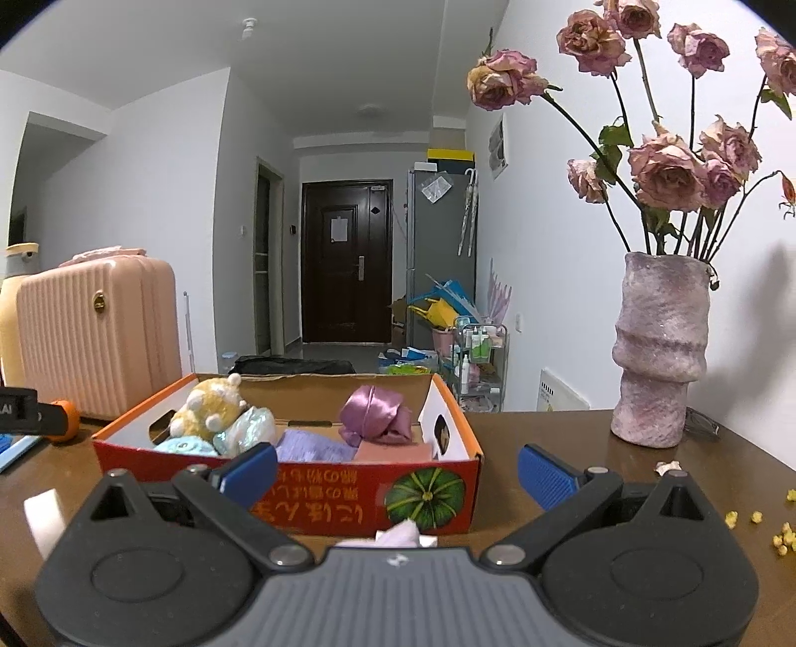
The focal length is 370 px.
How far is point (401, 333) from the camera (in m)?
4.36
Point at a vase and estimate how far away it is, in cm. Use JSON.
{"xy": [661, 326], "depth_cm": 34.7}
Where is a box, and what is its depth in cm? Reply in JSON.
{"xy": [344, 499], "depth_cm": 25.0}
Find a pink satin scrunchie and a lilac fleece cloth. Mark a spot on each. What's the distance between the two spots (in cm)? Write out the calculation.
Pink satin scrunchie: at (374, 414), depth ≈ 33.9 cm
Lilac fleece cloth: at (297, 446), depth ≈ 33.5 cm
Offset in the image plane ≈ 8.0 cm
Depth offset = 33.9 - 33.5 = 0.4 cm
Distance = √(offset in the image plane² + depth offset²) = √(8.0² + 0.4²) = 8.0 cm
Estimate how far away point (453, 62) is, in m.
2.07
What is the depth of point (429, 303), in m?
2.74
